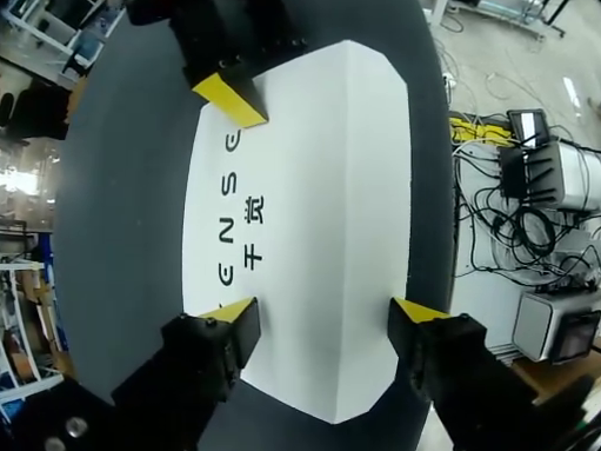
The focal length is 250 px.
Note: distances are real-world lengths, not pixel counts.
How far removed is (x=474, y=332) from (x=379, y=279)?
5.0 centimetres

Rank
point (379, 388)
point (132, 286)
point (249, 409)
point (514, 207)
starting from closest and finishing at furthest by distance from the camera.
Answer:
point (379, 388), point (249, 409), point (132, 286), point (514, 207)

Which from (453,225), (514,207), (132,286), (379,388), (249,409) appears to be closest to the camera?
(379,388)

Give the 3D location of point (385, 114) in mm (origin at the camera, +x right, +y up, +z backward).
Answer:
(40, 54, -106)

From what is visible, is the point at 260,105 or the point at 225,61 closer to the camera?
the point at 225,61

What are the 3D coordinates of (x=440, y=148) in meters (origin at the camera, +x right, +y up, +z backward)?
(0.114, 0.062, -0.172)

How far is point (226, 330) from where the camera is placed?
0.266 ft

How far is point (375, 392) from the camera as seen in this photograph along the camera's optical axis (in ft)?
0.363

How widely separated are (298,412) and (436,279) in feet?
0.604

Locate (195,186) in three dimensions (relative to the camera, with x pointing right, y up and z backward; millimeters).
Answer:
(-76, 27, -166)

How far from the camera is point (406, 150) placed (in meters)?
0.118

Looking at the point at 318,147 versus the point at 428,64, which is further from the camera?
the point at 428,64

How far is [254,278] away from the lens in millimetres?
122

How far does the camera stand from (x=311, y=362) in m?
0.101

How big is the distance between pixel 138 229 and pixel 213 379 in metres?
0.254

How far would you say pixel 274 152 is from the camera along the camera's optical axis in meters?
0.116

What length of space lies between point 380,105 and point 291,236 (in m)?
0.075

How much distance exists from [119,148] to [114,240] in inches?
5.02

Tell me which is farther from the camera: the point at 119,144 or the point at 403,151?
the point at 119,144

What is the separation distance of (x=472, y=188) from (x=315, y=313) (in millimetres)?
891

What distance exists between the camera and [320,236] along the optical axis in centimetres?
10.0

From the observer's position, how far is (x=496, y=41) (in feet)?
2.416

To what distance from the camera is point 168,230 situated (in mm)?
237
